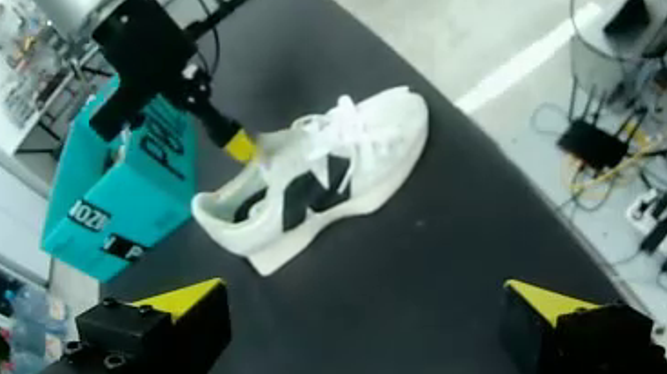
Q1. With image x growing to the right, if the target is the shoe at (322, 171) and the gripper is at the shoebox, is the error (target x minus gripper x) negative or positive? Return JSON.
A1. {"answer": "positive"}

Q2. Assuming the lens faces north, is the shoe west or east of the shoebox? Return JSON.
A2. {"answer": "east"}

